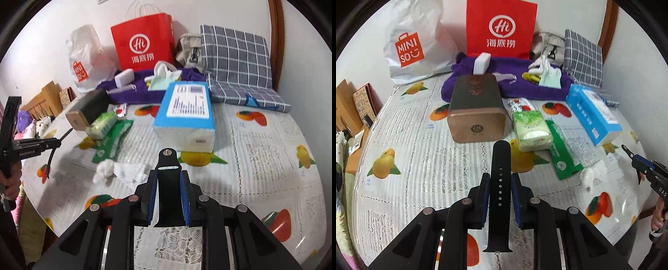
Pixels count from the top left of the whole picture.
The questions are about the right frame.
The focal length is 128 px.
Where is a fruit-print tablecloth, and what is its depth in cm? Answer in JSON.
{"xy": [419, 166], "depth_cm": 17.1}
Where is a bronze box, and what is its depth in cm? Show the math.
Pixel: (477, 116)
Edges: (448, 110), (503, 106)
Span in pixels = √((503 − 448)² + (110 − 106)²) = 55 px
Actual span ≈ 7.4 cm
Distance from the camera = focal length × actual span ÷ span in pixels = 128 × 7.4 ÷ 55 = 17.2 cm
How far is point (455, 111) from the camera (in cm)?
15.6
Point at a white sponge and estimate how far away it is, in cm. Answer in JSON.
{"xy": [482, 66], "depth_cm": 30.3}
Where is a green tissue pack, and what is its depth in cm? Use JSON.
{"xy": [532, 130], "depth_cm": 19.2}
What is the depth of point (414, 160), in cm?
17.5
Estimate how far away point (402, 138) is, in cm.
19.6
